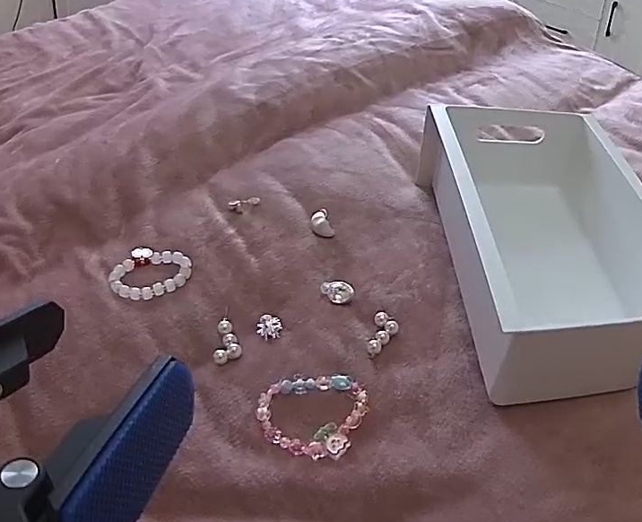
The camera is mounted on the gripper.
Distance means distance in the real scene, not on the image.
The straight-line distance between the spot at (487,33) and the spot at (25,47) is 90.0 centimeters.
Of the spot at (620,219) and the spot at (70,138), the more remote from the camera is the spot at (70,138).
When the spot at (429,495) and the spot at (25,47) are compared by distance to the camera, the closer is the spot at (429,495).
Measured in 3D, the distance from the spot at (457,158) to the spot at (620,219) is 17.1 centimeters.
